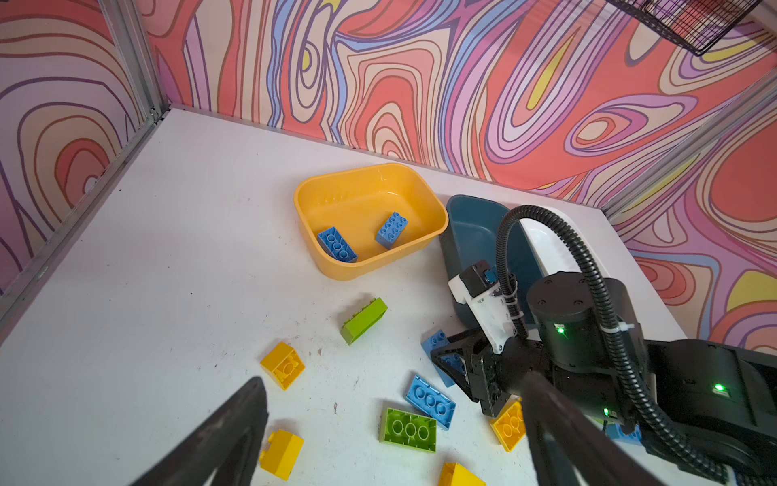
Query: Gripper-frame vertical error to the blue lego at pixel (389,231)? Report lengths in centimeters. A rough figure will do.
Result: 12 down
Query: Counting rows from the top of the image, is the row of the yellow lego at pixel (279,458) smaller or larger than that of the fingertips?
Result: Larger.
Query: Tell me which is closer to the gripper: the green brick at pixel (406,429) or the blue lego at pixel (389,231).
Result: green brick
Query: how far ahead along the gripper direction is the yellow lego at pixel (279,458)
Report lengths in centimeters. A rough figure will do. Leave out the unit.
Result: 8
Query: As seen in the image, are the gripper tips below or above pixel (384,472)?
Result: Above.
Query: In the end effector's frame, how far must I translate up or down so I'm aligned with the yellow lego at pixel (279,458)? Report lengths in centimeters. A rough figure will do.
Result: 21 down
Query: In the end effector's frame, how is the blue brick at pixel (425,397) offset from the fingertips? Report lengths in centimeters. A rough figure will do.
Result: 5 right / 25 down / 17 forward
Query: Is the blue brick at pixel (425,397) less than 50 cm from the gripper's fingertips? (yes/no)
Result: Yes.
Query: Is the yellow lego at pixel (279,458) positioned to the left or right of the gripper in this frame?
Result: left
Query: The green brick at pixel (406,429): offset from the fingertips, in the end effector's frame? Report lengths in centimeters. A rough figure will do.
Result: 2 right / 24 down / 13 forward
